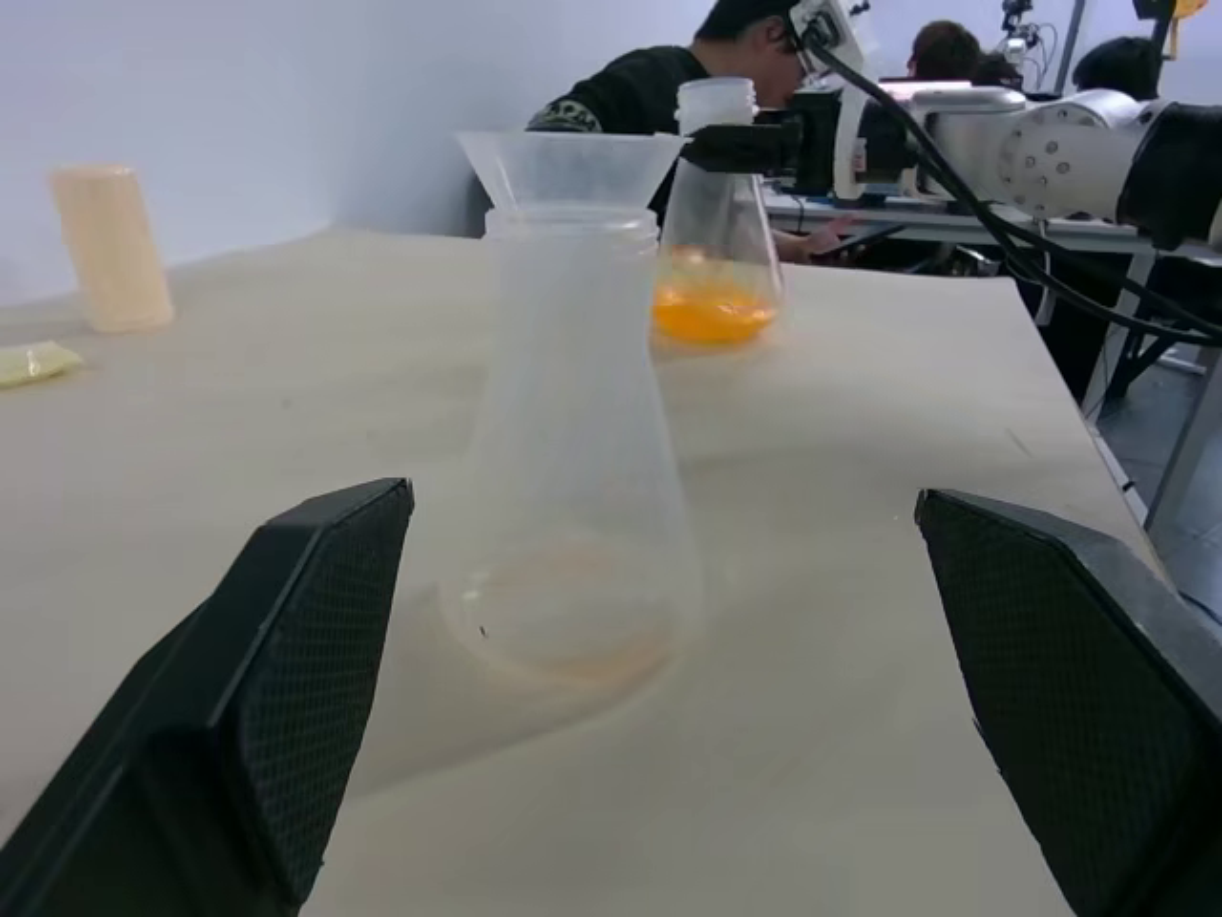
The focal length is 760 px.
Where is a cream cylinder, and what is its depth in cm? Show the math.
Pixel: (107, 237)
Edge pixels: (88, 166), (135, 330)
Size in the image = sqrt((135 - 88)**2 + (330 - 166)**2) = 171 px
Real size ~ 10.1 cm
Depth = focal length * real size / size in the image = 760 * 10.1 / 171 = 44.9 cm
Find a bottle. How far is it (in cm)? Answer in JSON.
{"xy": [718, 295], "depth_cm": 43.8}
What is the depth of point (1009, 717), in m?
0.079
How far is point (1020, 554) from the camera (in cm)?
7.9
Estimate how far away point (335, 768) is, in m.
0.075
